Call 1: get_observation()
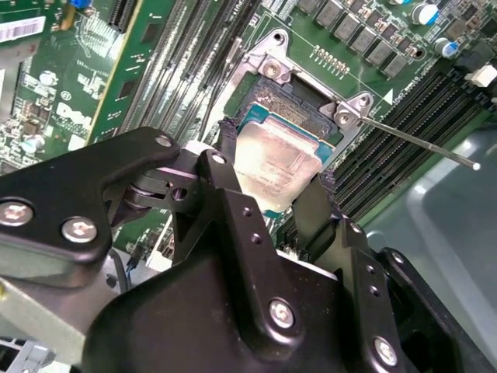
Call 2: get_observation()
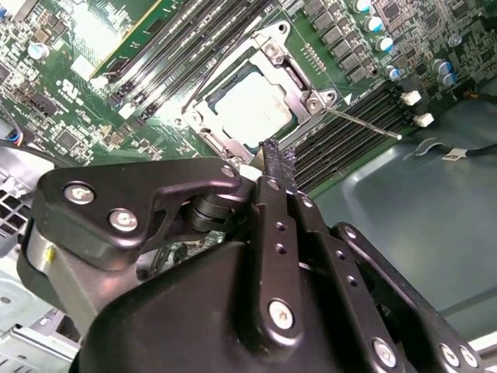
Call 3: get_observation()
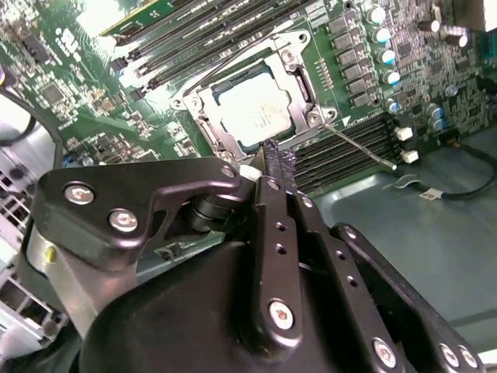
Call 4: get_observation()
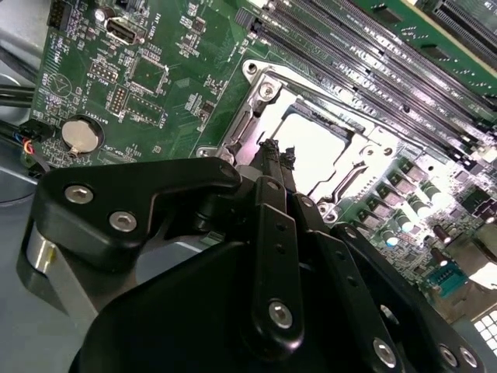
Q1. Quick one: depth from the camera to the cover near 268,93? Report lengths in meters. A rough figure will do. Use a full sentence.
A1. The camera is separated from the cover near 268,93 by 0.16 m.

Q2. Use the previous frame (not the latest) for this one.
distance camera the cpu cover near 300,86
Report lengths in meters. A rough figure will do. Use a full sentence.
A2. Relative to the camera, the cpu cover near 300,86 sits at a depth of 0.21 m.

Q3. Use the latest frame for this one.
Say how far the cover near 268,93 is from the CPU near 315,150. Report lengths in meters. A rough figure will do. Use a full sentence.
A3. Measured in 3D, the distance from the cover near 268,93 to the CPU near 315,150 is 0.04 m.

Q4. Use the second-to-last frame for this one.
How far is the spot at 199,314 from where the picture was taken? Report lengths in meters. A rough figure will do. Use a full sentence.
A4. The distance between the lens and the spot at 199,314 is 0.06 m.

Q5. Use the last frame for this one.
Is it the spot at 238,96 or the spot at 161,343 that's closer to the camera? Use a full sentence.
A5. Out of the spot at 238,96 and the spot at 161,343, closest to the camera is the spot at 161,343.

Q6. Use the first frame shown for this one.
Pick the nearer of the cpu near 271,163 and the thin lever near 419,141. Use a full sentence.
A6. Of the cpu near 271,163 and the thin lever near 419,141, the one in front from the camera's view is the thin lever.

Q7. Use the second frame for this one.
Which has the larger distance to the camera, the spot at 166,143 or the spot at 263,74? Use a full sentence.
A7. Looking at the spot at 166,143 and the spot at 263,74, the one further back is the spot at 166,143.

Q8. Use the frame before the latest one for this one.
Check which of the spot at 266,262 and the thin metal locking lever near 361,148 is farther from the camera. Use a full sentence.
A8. Comparing the thin metal locking lever near 361,148 and the spot at 266,262, the more distant object is the thin metal locking lever near 361,148.

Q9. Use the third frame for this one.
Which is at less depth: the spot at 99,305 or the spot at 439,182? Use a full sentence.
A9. From the camera's viewpoint, the closer of the spot at 99,305 and the spot at 439,182 is the spot at 99,305.

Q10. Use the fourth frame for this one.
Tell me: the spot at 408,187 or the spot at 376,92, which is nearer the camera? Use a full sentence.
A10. Between the spot at 408,187 and the spot at 376,92, the one more in the foreground is the spot at 376,92.

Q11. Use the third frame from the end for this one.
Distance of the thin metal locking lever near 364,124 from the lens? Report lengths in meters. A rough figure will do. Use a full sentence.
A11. The estimated depth of the thin metal locking lever near 364,124 from the camera is 0.22 m.

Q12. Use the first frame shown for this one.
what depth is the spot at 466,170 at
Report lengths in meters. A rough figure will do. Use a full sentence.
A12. The photo places the spot at 466,170 at a depth of 0.17 m.

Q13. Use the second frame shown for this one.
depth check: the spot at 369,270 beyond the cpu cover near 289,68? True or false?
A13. false

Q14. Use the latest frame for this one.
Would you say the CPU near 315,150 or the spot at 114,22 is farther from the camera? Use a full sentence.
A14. Between the CPU near 315,150 and the spot at 114,22, the object deeper in the scene is the CPU near 315,150.

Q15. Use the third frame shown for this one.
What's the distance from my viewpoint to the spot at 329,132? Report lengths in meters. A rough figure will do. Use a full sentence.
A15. The depth of the spot at 329,132 is 0.23 m.

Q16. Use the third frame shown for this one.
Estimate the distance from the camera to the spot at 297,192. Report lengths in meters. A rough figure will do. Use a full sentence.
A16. The camera is separated from the spot at 297,192 by 0.13 m.

